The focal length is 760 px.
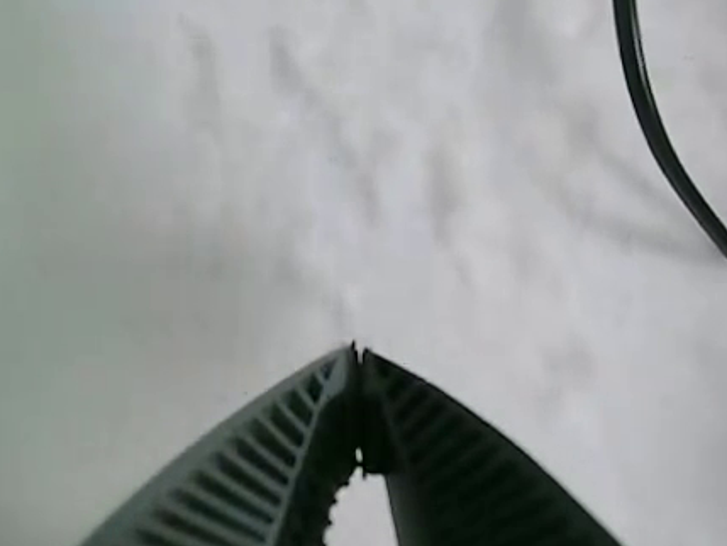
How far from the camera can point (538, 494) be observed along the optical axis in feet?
0.31

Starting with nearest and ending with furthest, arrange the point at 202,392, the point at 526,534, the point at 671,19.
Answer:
the point at 526,534
the point at 671,19
the point at 202,392

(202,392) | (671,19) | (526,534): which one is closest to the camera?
(526,534)

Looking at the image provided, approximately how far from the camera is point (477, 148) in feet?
0.60

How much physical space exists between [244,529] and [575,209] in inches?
4.63

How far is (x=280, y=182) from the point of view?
7.66 inches

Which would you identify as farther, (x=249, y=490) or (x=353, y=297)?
(x=353, y=297)

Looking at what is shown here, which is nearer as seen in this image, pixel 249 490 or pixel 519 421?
pixel 249 490

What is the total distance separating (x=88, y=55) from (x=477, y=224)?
112 mm

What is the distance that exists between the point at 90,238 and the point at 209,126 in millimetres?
43

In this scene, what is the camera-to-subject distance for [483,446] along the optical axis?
0.344 feet

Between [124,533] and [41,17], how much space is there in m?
0.16

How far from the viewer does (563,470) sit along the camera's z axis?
0.595ft

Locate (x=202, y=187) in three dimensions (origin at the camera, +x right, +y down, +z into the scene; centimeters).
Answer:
(-4.1, -2.2, 19.9)

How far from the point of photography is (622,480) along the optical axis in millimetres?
179

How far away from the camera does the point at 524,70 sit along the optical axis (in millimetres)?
182

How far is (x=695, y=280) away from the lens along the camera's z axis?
0.572ft

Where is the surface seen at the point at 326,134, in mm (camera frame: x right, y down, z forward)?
(-9, -35, 192)

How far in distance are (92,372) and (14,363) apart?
0.073 ft

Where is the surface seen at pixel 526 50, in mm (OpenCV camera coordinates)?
(39, -54, 181)

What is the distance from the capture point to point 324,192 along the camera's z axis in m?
0.19

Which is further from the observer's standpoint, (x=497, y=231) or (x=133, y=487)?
(x=133, y=487)

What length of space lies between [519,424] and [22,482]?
0.428 ft
